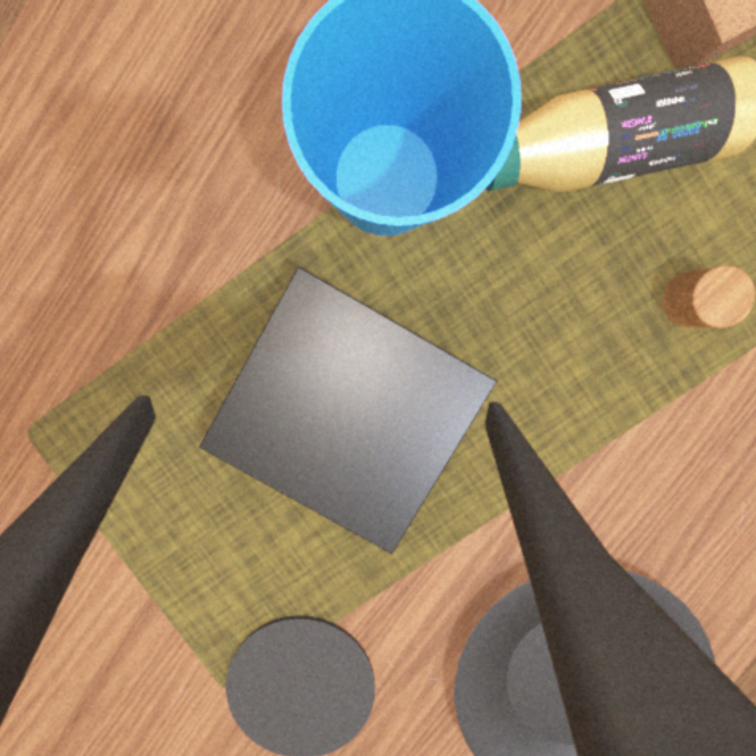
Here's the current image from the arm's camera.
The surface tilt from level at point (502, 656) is 25°.
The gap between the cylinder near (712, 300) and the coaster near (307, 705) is 27.0 cm.
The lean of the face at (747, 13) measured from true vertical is 90°.
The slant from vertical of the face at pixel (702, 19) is 1°.
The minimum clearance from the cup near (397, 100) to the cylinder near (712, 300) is 13.7 cm.
